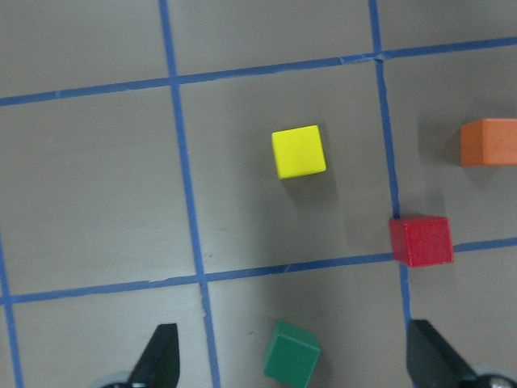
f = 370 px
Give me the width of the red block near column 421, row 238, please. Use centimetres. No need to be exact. 6 centimetres
